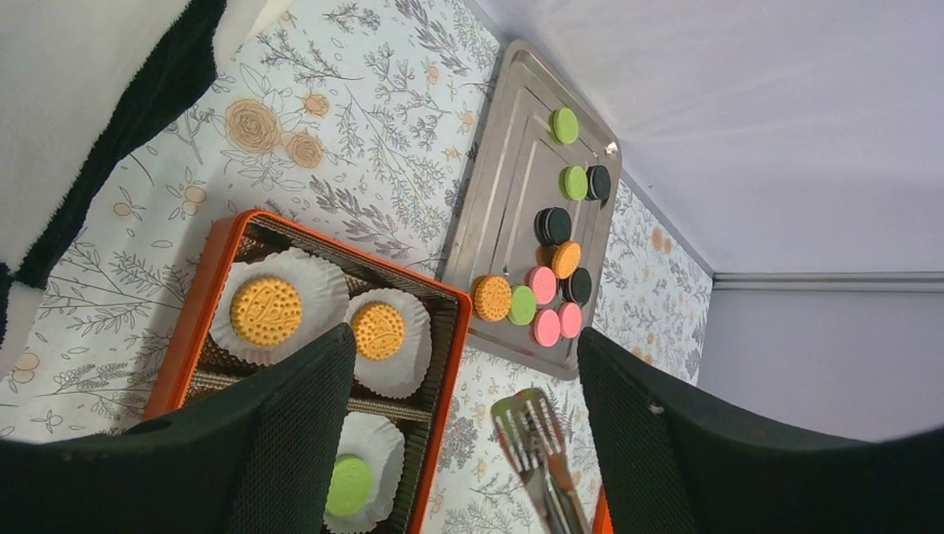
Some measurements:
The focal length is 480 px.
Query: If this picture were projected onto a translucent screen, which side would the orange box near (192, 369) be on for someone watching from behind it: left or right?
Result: right
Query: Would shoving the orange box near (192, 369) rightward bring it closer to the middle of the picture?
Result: yes
